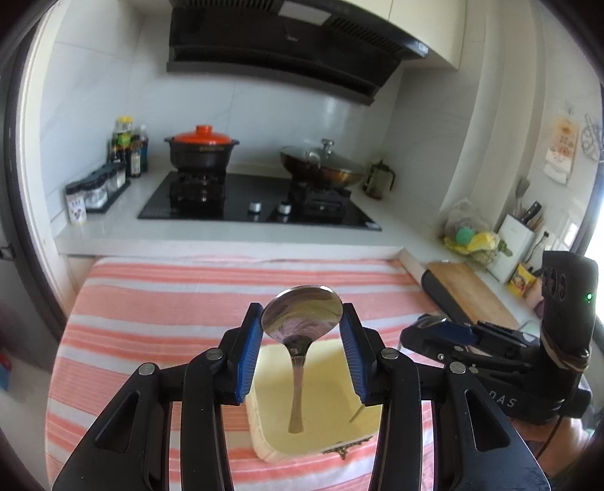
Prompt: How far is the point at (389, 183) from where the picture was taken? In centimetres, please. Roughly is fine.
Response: 103 cm

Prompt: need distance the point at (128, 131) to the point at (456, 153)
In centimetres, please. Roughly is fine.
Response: 124 cm

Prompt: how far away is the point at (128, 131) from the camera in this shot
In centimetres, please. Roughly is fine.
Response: 62 cm

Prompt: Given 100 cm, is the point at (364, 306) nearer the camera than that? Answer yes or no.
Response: yes

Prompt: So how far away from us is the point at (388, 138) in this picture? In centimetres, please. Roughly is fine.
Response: 103 cm

